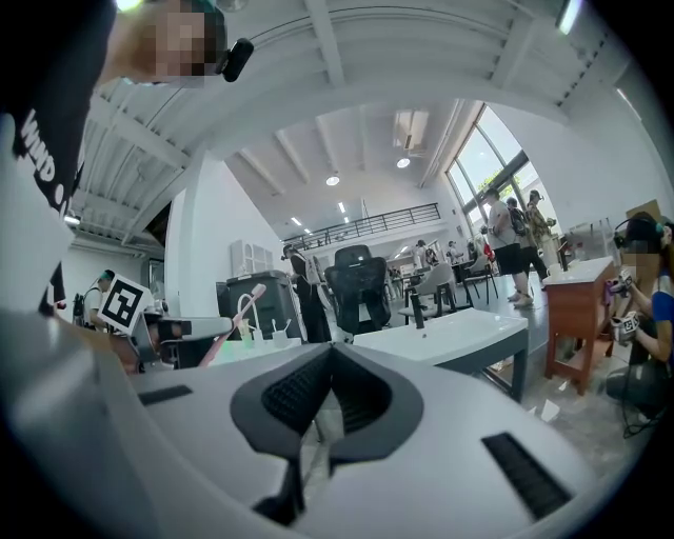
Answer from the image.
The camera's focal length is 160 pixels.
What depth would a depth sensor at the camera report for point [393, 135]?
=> From the viewpoint of this photo, point [393, 135] is 4.05 m away.
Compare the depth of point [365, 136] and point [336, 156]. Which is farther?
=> Ranking point [365, 136] and point [336, 156] by depth, the farther comes out as point [336, 156].
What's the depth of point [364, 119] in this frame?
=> From where the picture was taken, point [364, 119] is about 3.76 m away.
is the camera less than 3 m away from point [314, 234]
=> no
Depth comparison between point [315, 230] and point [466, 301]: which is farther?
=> In terms of distance to the camera, between point [315, 230] and point [466, 301] the larger belongs to point [315, 230].
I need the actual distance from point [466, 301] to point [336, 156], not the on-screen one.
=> The distance of point [466, 301] from point [336, 156] is about 6.04 m.
